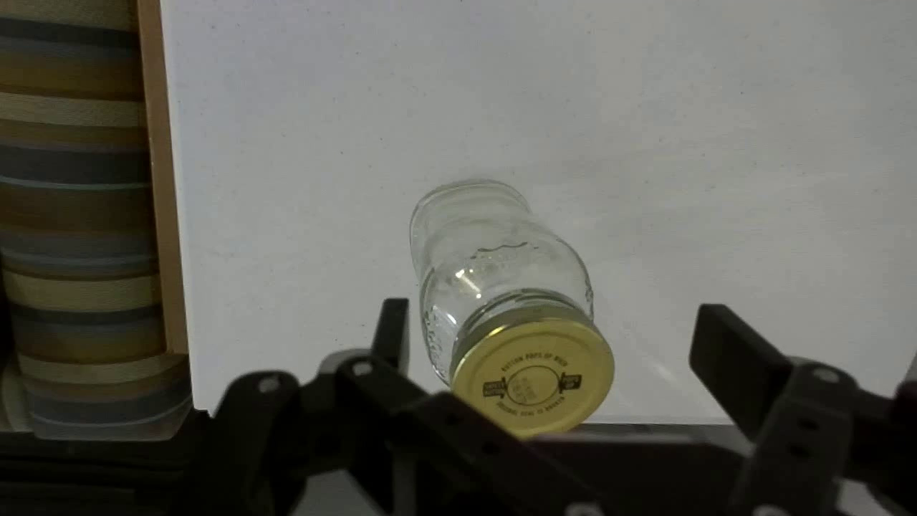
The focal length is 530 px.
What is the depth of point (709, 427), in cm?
46.7
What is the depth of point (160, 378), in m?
0.437
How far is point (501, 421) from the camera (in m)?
0.215
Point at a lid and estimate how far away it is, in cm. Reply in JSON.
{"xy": [533, 371], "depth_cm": 20.4}
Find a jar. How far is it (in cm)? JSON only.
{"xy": [517, 346], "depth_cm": 19.8}
